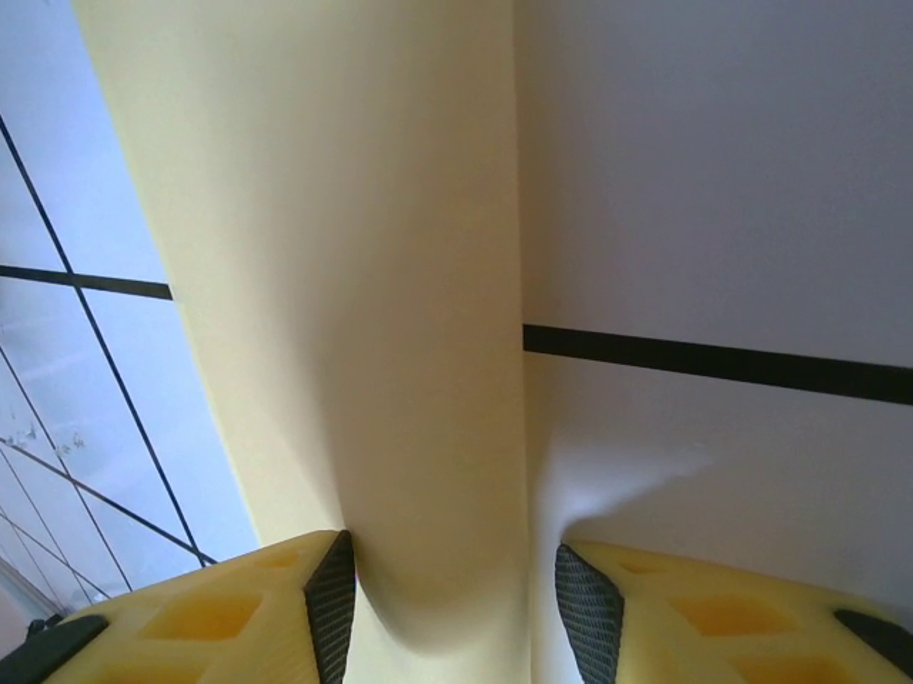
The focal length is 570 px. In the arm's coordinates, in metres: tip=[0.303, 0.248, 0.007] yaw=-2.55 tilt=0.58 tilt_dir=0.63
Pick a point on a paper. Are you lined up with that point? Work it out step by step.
Paper: at (355, 285)
Spot straight below the gripper: (468, 555)
Offset right in the picture ≈ -0.013 m
Offset up in the picture ≈ 0.046 m
Picture right, in the arm's axes = (cos(yaw), sin(yaw)) = (cos(-2.55), sin(-2.55)) = (-0.830, -0.558)
Picture up, in the arm's axes = (-sin(yaw), cos(yaw)) = (0.558, -0.830)
Move = offset right * picture right + offset up * picture up = -0.013 * (-0.830, -0.558) + 0.046 * (0.558, -0.830) = (0.036, -0.031) m
Target = tip + move = (0.303, 0.248) + (0.036, -0.031) = (0.339, 0.217) m
Length of the move = sqrt(0.036^2 + (-0.031)^2) = 0.048 m
Lined up (within 0.02 m)? 0.048 >= 0.02, so no
